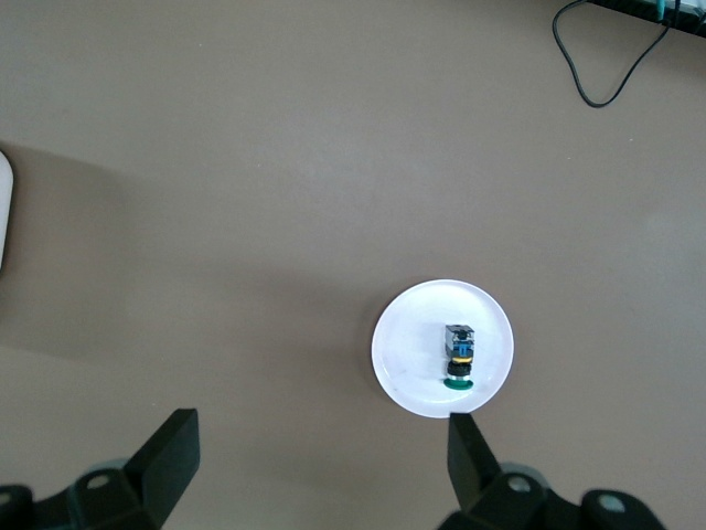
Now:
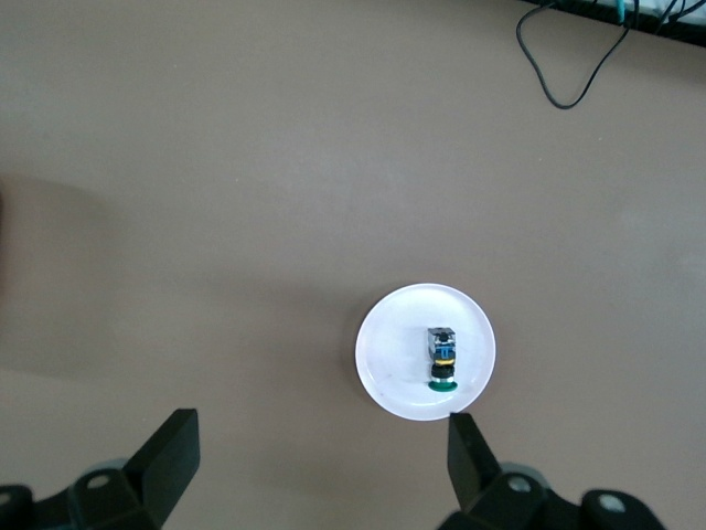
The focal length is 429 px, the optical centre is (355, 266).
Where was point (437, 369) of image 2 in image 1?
[453, 366]
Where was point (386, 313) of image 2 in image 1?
[404, 307]
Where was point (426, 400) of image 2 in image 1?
[440, 397]
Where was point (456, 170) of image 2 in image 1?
[482, 165]
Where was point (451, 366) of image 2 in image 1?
[468, 364]
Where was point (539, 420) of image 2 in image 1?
[553, 422]
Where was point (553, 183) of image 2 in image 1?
[580, 183]
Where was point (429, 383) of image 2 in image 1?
[445, 380]
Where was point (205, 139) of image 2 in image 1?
[228, 122]
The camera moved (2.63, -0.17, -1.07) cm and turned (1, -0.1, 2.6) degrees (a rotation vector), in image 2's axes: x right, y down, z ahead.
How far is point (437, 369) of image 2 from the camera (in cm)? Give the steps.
In image 1: (453, 366)
Lens distortion: small
With the camera's turn undone = (453, 366) rotated by (-1, 0.1, -2.6) degrees = (459, 369)
Shift in x = 459 - 437 = 22 px
Pixels from centre = 459 - 355 = 104 px
Depth = (focal length × move right - pixels from centre × move ahead) / shift = (429 × 2.63 - 104 × (-1.07)) / 22 = (1128.27 - (-111.28)) / 22 = 1239.55 / 22 = 56.3 cm
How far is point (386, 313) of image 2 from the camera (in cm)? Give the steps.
In image 1: (404, 307)
Lens distortion: small
With the camera's turn undone = (404, 307) rotated by (-1, 0.1, -2.6) degrees = (407, 312)
Shift in x = 407 - 386 = 21 px
Pixels from centre = 407 - 355 = 52 px
Depth = (focal length × move right - pixels from centre × move ahead) / shift = (429 × 2.63 - 52 × (-1.07)) / 21 = (1128.27 - (-55.64)) / 21 = 1183.91 / 21 = 56.4 cm
